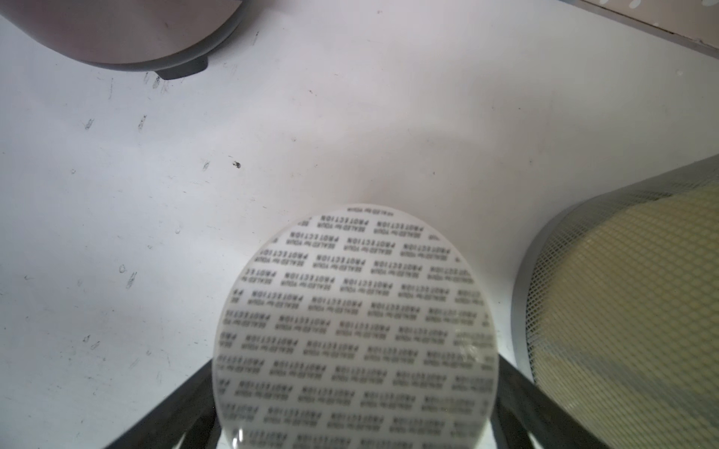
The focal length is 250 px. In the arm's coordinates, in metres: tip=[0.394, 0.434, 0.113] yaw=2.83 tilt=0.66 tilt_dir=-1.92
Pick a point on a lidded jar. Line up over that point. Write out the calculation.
Lidded jar: pixel (356, 330)
Where the gripper would land: (359, 365)
Error right in the picture ~ -0.001 m
Error up in the picture ~ 0.016 m
Picture right, in the arm's axes = (cos(yaw), sin(yaw)) = (cos(2.83), sin(2.83)) = (-0.952, 0.307)
Picture up, in the arm's axes = (-sin(yaw), cos(yaw)) = (-0.307, -0.952)
Move = error right * picture right + error up * picture up = -0.001 * (-0.952, 0.307) + 0.016 * (-0.307, -0.952) = (-0.004, -0.016) m
Goal = tip + move = (0.394, 0.434) + (-0.004, -0.016) = (0.390, 0.418) m
Distance to move = sqrt((-0.004)**2 + (-0.016)**2) = 0.016 m
Lined up already (within 0.02 m)? 0.016 < 0.02, so yes
